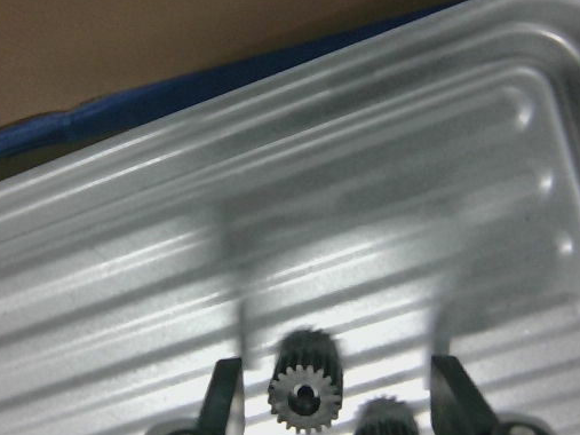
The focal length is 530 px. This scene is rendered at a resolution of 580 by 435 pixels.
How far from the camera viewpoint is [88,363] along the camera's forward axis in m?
0.17

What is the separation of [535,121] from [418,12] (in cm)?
4.3

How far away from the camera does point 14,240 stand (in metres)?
0.16

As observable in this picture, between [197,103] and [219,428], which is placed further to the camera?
[197,103]

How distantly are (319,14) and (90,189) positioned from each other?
0.08m

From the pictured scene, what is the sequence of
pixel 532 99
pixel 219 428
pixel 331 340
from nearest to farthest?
1. pixel 219 428
2. pixel 532 99
3. pixel 331 340

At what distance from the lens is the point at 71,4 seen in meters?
0.15

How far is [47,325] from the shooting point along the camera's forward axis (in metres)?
0.17

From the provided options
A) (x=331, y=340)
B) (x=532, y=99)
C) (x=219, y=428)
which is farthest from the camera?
(x=331, y=340)

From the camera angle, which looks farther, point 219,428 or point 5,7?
point 5,7

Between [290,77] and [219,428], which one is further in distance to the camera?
[290,77]

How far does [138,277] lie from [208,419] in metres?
0.06

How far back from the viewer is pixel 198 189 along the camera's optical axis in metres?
0.15

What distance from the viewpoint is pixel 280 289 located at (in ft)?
0.52

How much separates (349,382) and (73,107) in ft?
0.38

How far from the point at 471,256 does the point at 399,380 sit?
0.04 metres

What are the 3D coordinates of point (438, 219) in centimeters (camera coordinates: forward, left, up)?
(15.0, -4.2, 0.0)

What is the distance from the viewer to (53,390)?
173 millimetres

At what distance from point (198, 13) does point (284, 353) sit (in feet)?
0.33

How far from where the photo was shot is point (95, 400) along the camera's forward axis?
0.17 meters

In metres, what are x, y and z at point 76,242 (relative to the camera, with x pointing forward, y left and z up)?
(0.161, 0.064, -0.007)

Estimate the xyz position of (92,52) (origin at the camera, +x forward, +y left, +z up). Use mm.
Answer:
(150, 56, 47)

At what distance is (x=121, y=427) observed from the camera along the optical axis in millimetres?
173
